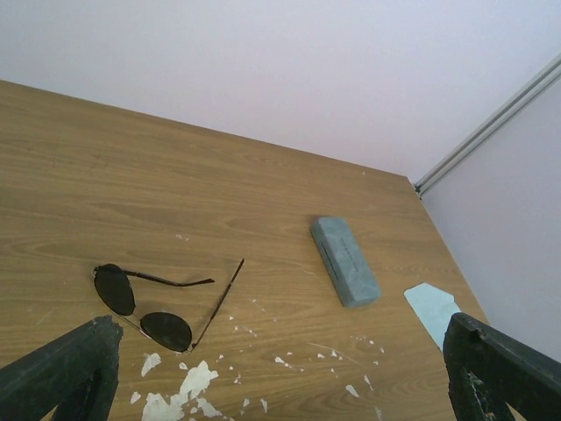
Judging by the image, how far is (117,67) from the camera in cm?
53.3

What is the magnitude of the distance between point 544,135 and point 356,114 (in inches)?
16.14

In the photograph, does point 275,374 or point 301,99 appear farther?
point 301,99

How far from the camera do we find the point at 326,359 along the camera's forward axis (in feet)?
1.59

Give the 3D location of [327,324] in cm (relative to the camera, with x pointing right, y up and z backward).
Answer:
(7.3, -16.8, -52.1)

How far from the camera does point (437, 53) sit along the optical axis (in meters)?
0.63

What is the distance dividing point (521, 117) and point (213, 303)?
78.9cm

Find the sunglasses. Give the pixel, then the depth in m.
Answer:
[162,329], 0.381 m

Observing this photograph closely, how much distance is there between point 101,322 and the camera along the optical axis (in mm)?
87

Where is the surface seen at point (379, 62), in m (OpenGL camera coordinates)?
(0.182, 0.275, -0.622)

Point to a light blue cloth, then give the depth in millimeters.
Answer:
(431, 309), 657 millimeters

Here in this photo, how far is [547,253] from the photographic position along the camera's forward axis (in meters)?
0.70

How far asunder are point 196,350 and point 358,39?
21.15 inches

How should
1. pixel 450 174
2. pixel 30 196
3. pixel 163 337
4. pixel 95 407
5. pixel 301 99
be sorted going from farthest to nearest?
pixel 450 174 → pixel 301 99 → pixel 30 196 → pixel 163 337 → pixel 95 407

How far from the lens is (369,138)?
78.8 centimetres

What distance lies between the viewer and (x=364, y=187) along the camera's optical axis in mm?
811

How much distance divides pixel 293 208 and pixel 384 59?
12.44 inches

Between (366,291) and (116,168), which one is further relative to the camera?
(366,291)

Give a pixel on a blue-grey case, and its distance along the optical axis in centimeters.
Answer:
(344, 260), 57.4 centimeters

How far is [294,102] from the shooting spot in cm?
65.8
